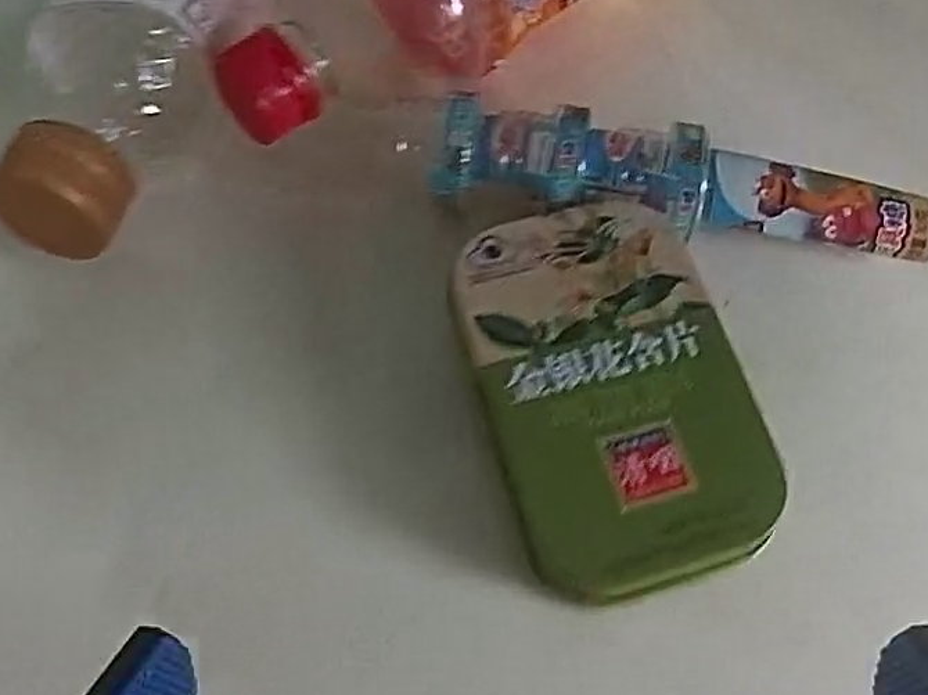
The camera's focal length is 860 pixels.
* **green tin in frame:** True
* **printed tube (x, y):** x=690, y=195
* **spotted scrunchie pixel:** No spotted scrunchie in view
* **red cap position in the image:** x=268, y=83
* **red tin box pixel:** Not in the image
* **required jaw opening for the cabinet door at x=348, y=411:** Cabinet door not found
